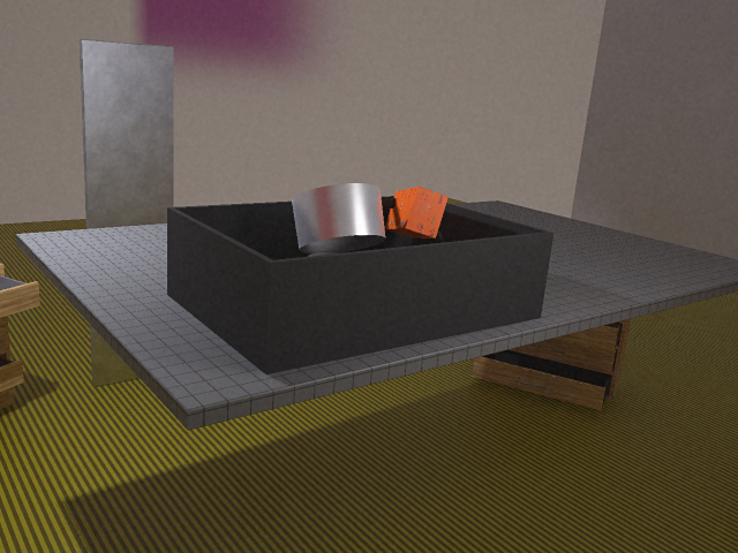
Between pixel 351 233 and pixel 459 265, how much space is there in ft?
0.660

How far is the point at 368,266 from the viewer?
106.7cm

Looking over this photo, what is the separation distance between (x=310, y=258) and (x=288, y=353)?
14.5 centimetres

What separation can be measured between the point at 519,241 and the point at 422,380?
175.3 cm

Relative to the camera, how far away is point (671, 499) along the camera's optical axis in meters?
2.227

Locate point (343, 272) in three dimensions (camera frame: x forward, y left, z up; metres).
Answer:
(1.041, 0.039, 0.006)

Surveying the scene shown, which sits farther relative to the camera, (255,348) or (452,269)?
(452,269)

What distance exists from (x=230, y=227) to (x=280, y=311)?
40.4 cm

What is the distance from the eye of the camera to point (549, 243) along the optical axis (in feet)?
4.302

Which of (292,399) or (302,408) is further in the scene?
(302,408)

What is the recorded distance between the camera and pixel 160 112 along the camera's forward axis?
98.44 inches

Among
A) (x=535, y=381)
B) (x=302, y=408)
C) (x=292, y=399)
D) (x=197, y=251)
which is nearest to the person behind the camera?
(x=292, y=399)

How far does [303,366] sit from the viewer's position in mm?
1046

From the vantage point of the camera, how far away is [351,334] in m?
1.084

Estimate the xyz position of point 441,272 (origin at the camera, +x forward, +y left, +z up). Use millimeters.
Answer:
(1163, -120, 7)

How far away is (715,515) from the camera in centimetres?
216.2

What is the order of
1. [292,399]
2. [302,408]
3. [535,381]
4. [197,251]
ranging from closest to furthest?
[292,399] < [197,251] < [302,408] < [535,381]

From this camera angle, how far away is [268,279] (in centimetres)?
97.2

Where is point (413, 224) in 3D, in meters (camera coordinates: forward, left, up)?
(1.368, -0.087, 0.103)

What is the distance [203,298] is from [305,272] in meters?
0.258

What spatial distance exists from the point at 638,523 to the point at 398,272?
4.730 ft

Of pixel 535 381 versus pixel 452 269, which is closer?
pixel 452 269

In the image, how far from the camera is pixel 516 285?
1.287m
